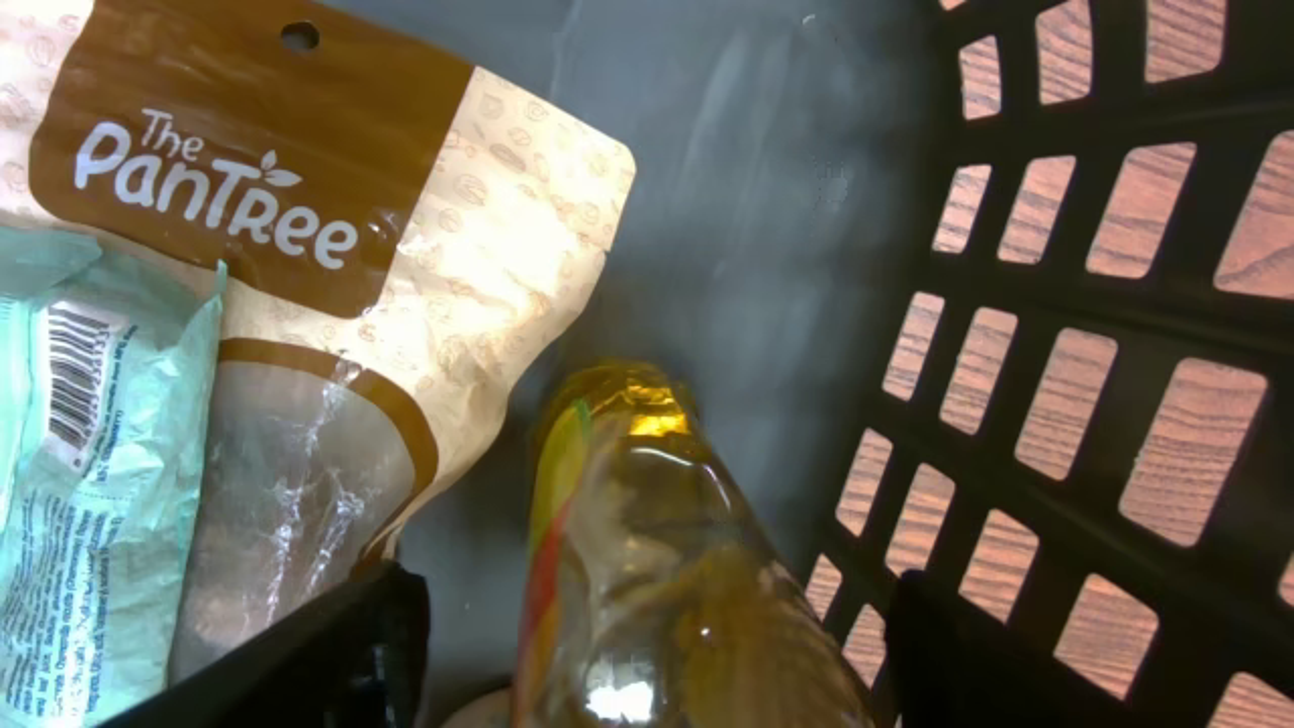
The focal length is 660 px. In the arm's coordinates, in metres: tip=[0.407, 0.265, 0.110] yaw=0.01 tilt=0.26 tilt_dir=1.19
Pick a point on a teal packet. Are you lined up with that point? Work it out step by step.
Teal packet: pixel (110, 332)
Where the gripper would land: (614, 422)
Gap right in the picture ≈ -0.092 m
Gap up in the picture ≈ 0.034 m
Picture right, in the arm's axes = (cos(yaw), sin(yaw)) = (cos(0.01), sin(0.01)) = (1.000, 0.010)
Picture up, in the arm's axes = (-sin(yaw), cos(yaw)) = (-0.010, 1.000)
Move = gap right × picture right + gap up × picture up = -0.092 × (1.000, 0.010) + 0.034 × (-0.010, 1.000) = (-0.092, 0.033) m
Target = tip + move = (0.407, 0.265) + (-0.092, 0.033) = (0.315, 0.298) m
Length of the move = √((-0.092)² + 0.033²) = 0.098 m
Lined up (within 0.02 m)? 0.098 ≥ 0.02, so no
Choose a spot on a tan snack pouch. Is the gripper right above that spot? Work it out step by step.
Tan snack pouch: pixel (253, 134)
Where the gripper would land: (614, 422)
Gap right in the picture ≈ -0.073 m
Gap up in the picture ≈ 0.071 m
Picture right, in the arm's axes = (cos(yaw), sin(yaw)) = (cos(0.01), sin(0.01)) = (1.000, 0.010)
Picture up, in the arm's axes = (-sin(yaw), cos(yaw)) = (-0.010, 1.000)
Move = gap right × picture right + gap up × picture up = -0.073 × (1.000, 0.010) + 0.071 × (-0.010, 1.000) = (-0.074, 0.070) m
Target = tip + move = (0.407, 0.265) + (-0.074, 0.070) = (0.333, 0.335) m
Length of the move = √((-0.074)² + 0.070²) = 0.102 m
Lined up (within 0.02 m)? 0.102 ≥ 0.02, so no
